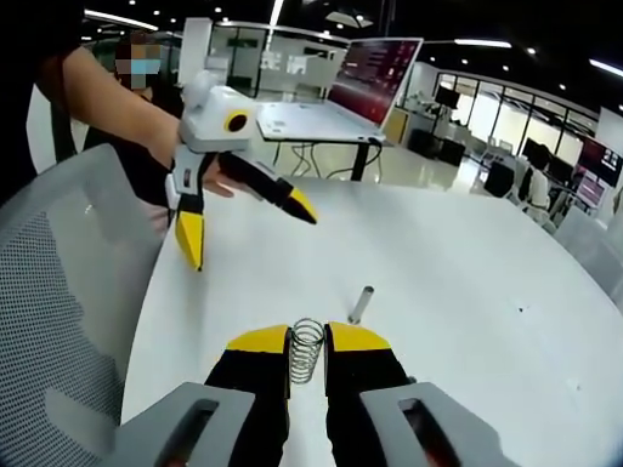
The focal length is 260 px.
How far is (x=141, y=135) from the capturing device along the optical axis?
0.244 meters

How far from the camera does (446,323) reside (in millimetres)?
315

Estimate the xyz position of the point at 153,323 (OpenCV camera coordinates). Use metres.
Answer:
(-0.172, 0.104, 0.235)

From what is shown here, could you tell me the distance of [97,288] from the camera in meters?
0.204

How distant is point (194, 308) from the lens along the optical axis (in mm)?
268

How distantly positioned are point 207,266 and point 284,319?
131mm

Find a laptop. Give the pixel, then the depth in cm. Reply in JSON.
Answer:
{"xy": [350, 84], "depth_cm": 61.9}

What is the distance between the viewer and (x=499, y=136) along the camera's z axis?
14.140 ft

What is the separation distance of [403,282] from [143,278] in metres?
0.375

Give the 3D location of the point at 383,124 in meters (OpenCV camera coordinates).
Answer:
(0.151, -0.223, 0.484)

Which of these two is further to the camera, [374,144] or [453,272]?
[374,144]

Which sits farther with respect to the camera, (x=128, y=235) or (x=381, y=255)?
(x=381, y=255)

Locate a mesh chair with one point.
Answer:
(35, 291)

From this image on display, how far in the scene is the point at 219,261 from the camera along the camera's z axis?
34.2 cm

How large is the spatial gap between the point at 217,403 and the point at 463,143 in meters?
5.951

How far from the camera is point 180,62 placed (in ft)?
13.341

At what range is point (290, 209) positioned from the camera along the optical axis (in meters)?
0.304

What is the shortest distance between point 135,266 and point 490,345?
50.3 centimetres

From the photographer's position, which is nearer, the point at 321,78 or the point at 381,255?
the point at 381,255
